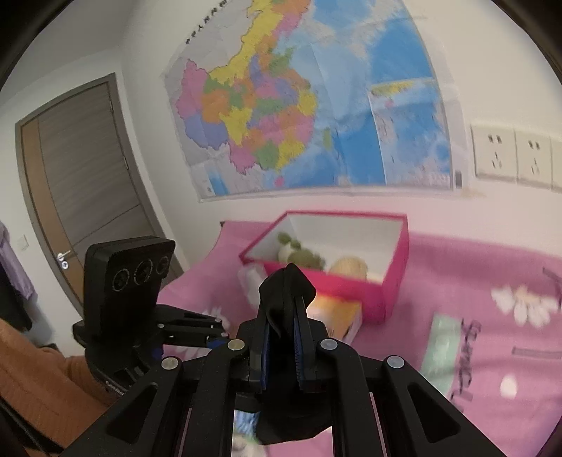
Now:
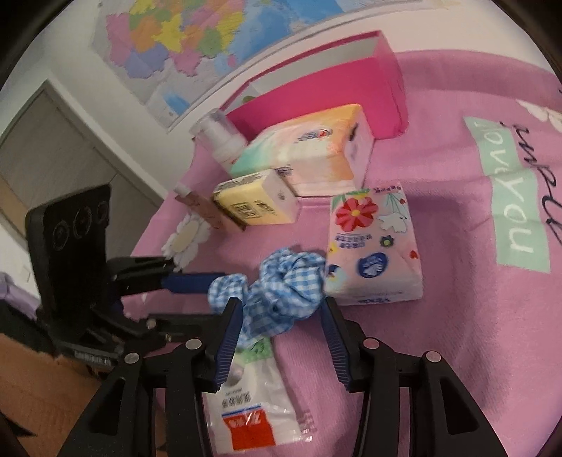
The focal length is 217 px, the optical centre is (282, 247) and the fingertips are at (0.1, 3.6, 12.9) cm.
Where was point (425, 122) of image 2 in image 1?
[405, 311]
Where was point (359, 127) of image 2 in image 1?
[353, 323]
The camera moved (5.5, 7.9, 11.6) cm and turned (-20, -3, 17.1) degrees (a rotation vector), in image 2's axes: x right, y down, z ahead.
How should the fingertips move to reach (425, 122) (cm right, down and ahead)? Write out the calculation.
Match in image 1: (405, 311)
Lens distortion: too large to triangulate
Estimated depth ≈ 17.1 cm
Right of the camera ≈ 15.8 cm
Down from the camera ≈ -13.9 cm
Offset = (right, down, depth) - fingertips = (15.8, -13.9, 17.1) - (0.1, 3.6, 12.9) = (15.7, -17.5, 4.2) cm
Would the fingertips close on that exact spot? no
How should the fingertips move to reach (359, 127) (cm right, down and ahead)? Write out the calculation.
Match in image 1: (353, 323)
Lens distortion: too large to triangulate
Estimated depth ≈ 16.3 cm
Right of the camera ≈ 6.8 cm
Down from the camera ≈ -10.7 cm
Offset = (right, down, depth) - fingertips = (6.8, -10.7, 16.3) - (0.1, 3.6, 12.9) = (6.7, -14.3, 3.4) cm
Would the fingertips close on that exact spot? no
